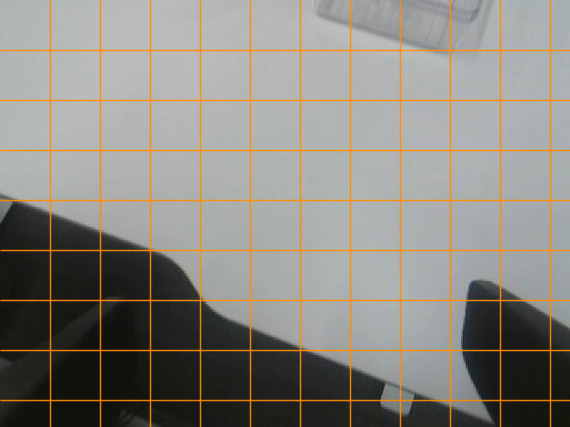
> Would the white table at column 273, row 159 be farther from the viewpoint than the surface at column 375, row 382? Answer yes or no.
yes
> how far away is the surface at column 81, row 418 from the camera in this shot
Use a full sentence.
Measured from the camera, the surface at column 81, row 418 is 9.5 cm away.
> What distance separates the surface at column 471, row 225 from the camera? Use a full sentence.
Along the camera's viewing axis, the surface at column 471, row 225 is 34.4 cm out.
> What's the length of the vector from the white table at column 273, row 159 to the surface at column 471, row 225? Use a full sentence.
The white table at column 273, row 159 and the surface at column 471, row 225 sit about 15.4 cm from each other.
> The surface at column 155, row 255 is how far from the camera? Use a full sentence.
The picture puts the surface at column 155, row 255 at a depth of 34.3 cm.
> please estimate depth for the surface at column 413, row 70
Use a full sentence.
From where the picture was taken, the surface at column 413, row 70 is about 38.5 cm away.
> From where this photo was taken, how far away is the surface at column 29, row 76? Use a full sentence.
Measured from the camera, the surface at column 29, row 76 is 38.8 cm away.
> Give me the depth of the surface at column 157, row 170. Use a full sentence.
The picture puts the surface at column 157, row 170 at a depth of 36.1 cm.
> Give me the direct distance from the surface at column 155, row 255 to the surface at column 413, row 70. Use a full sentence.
The distance separating the surface at column 155, row 255 and the surface at column 413, row 70 is roughly 25.0 cm.
